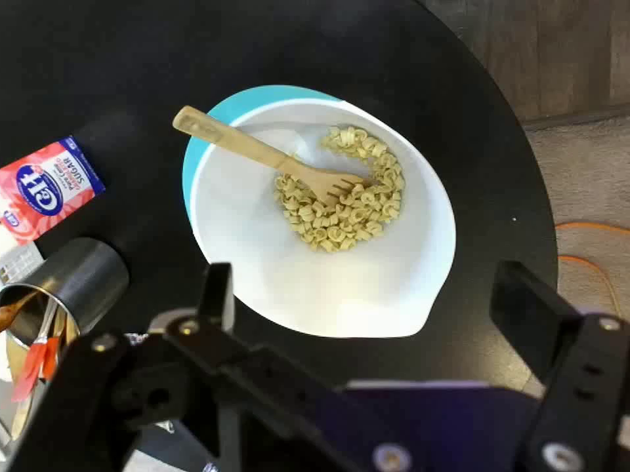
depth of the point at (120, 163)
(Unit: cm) 71.0 cm.
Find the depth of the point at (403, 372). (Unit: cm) 78.8 cm.
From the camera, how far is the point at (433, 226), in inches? 21.1 in.
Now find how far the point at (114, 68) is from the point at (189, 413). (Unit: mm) 639 mm.
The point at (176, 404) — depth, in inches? 4.5 in.
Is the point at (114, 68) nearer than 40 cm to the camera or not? No.
